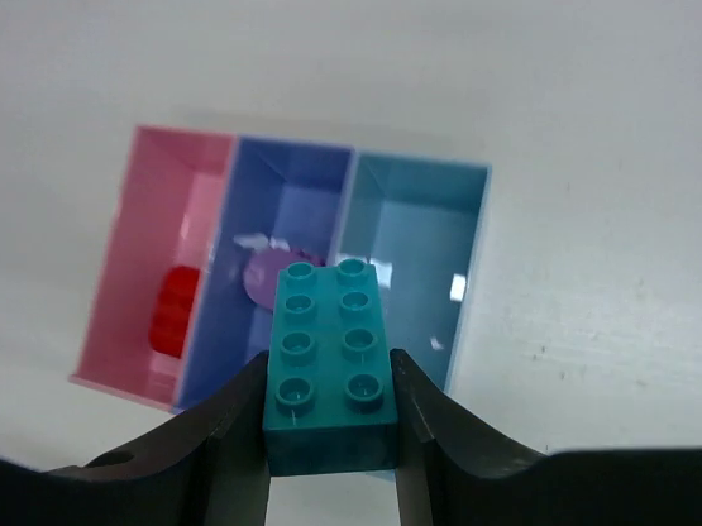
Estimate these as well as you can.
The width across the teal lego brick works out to 31 millimeters.
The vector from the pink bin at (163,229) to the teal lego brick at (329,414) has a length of 282 millimeters.
